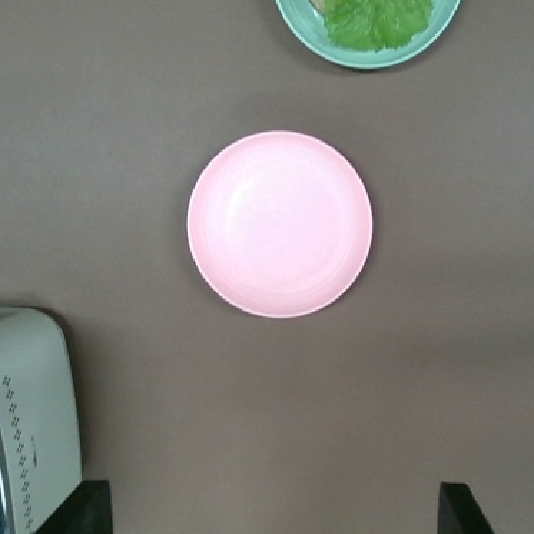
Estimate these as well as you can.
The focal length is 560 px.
Question: In a per-half count of items, which half's total, left or right, does the pastel blue plate near (443, 3) not add to?
(a) left
(b) right
Answer: (a) left

Question: Pushed sideways the short way to the frame's border, which border does the pastel blue plate near (443, 3) hit, left or right?
(a) right
(b) left
Answer: (a) right

